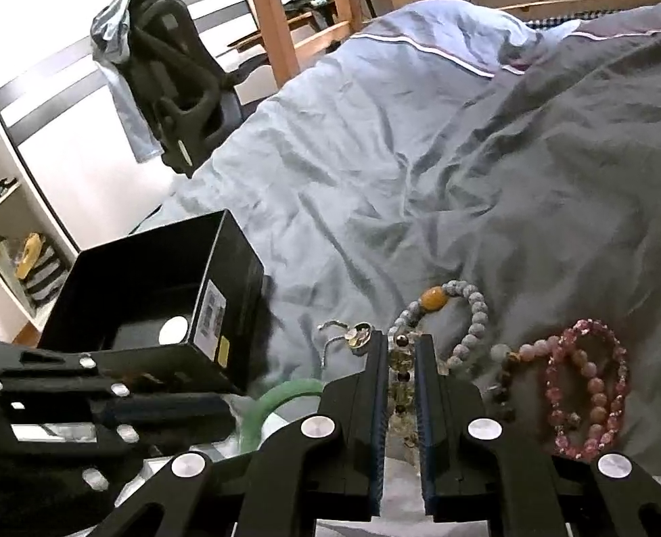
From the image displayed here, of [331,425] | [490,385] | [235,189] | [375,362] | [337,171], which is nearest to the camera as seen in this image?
[331,425]

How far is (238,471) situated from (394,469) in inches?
4.77

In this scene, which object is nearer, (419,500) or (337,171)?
(419,500)

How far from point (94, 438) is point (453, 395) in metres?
0.14

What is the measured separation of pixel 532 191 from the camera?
0.26m

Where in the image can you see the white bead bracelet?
[468,311]

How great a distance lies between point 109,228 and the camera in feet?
6.41

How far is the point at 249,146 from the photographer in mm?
470

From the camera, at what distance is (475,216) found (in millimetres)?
291

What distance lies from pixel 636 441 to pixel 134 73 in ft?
5.27

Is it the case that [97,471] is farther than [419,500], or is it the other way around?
[419,500]

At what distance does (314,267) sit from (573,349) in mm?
195

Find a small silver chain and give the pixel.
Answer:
[351,333]

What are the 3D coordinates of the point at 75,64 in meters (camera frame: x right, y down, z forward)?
(-1.353, -0.985, 1.660)

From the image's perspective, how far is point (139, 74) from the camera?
4.202ft

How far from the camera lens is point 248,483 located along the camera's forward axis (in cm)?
6.9

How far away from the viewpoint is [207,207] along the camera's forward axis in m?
0.41

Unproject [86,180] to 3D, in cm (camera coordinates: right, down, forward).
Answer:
(-124.7, -41.5, 182.5)

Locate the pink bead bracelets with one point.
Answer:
[588,383]

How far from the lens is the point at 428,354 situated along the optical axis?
11.0cm
